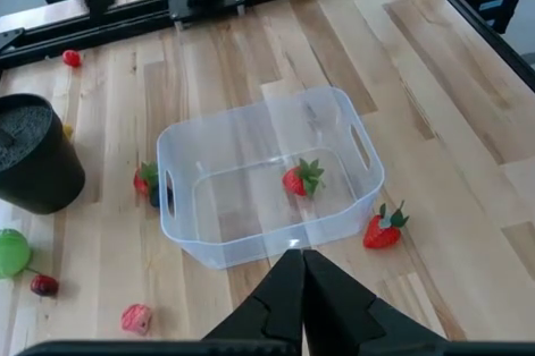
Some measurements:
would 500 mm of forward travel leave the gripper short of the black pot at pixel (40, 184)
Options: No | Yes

No

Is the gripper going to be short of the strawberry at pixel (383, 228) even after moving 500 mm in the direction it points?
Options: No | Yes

No

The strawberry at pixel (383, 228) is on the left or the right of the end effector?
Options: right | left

right

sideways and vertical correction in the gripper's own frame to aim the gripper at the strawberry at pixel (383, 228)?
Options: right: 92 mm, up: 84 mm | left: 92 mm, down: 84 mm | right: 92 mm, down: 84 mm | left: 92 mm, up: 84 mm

right: 92 mm, down: 84 mm

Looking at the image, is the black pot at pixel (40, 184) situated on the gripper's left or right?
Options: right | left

left

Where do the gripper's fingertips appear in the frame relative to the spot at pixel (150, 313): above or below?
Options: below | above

above

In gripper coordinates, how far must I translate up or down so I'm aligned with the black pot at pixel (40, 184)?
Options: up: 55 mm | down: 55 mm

down: 55 mm

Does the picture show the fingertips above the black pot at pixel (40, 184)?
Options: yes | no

no

